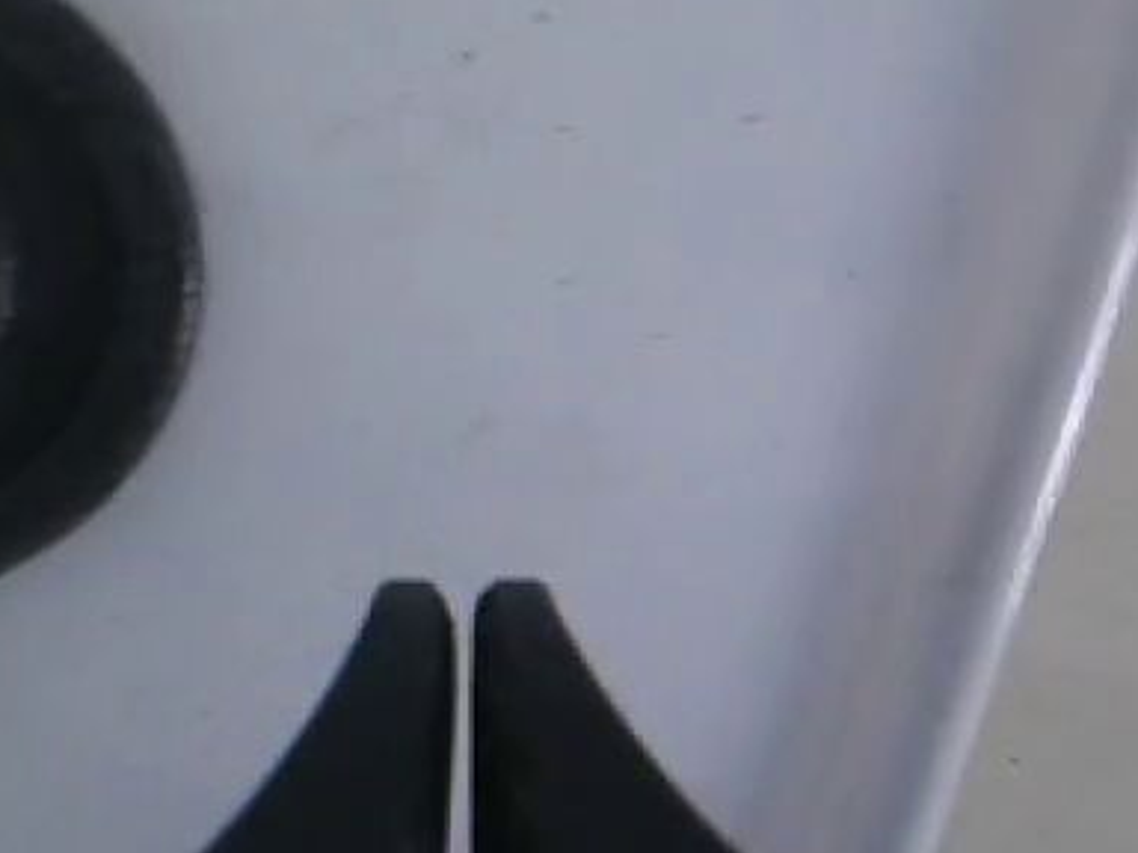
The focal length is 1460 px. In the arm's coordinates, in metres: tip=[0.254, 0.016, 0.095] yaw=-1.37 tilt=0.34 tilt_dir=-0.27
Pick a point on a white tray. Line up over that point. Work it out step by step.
White tray: at (665, 45)
Where the gripper would land: (357, 462)
Offset right in the image ≈ 0.047 m
Offset up in the image ≈ 0.065 m
Image right, in the arm's axes = (cos(yaw), sin(yaw)) = (cos(-1.37), sin(-1.37)) = (0.199, -0.980)
Image up, in the arm's axes = (-sin(yaw), cos(yaw)) = (0.980, 0.199)
Move = offset right × image right + offset up × image up = 0.047 × (0.199, -0.980) + 0.065 × (0.980, 0.199) = (0.073, -0.033) m
Goal = tip + move = (0.254, 0.016) + (0.073, -0.033) = (0.327, -0.017) m
Distance to move = √(0.073² + (-0.033)²) = 0.080 m
Lined up to begin with (within 0.02 m)? 0.080 ≥ 0.02, so no
